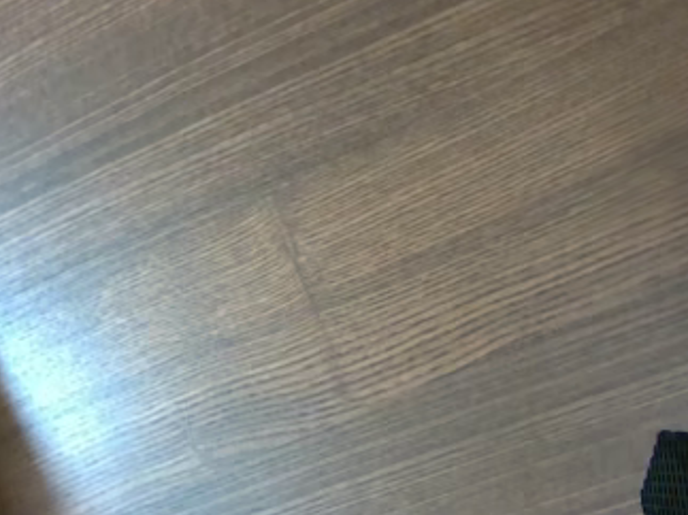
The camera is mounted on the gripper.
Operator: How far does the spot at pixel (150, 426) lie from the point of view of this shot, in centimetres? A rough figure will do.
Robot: 32 cm
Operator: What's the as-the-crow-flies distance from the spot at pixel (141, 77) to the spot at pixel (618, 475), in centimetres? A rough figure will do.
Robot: 27 cm
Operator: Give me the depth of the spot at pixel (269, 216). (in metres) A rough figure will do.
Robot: 0.31 m
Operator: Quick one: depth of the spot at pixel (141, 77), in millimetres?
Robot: 309 mm
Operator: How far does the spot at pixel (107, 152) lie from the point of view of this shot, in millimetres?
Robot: 313 mm
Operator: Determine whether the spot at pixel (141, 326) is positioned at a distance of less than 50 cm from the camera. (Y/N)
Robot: Y
